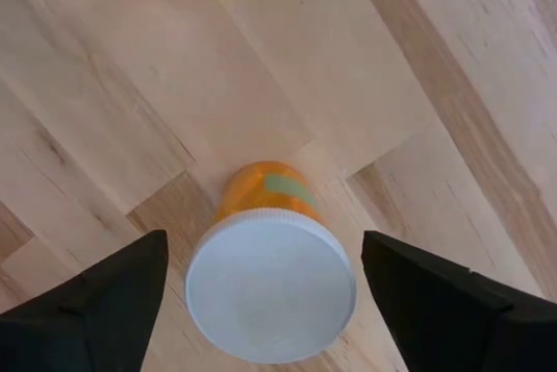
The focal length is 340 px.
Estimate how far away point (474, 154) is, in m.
0.137
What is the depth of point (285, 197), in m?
0.108
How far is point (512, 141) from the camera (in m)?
0.134
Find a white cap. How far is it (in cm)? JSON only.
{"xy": [270, 278], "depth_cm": 8.5}
